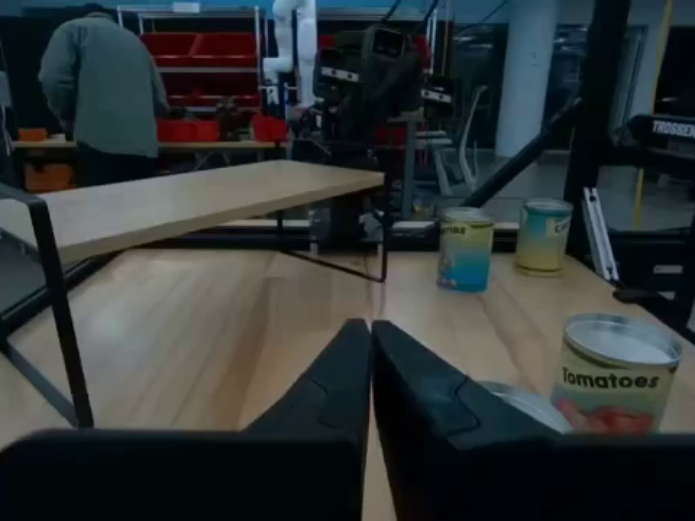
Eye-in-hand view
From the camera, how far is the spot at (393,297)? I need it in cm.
Around 59.8 cm.
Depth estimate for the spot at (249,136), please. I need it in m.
Around 3.067 m.
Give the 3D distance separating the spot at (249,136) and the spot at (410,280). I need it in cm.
Around 265.9 cm.
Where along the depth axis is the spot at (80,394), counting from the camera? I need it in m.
Around 0.340 m.
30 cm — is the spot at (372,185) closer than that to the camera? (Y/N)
N.
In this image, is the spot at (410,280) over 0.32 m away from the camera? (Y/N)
Y.
